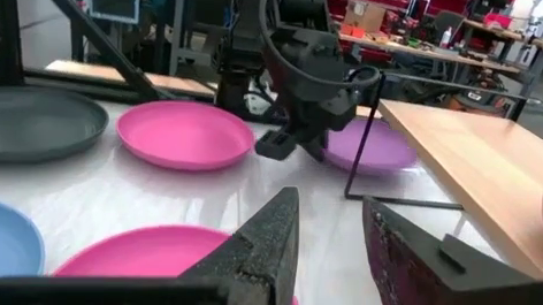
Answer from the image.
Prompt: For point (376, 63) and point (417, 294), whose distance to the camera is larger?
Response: Point (376, 63)

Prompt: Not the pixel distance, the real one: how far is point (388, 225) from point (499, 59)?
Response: 3.7 m

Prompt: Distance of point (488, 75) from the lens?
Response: 3.0 m

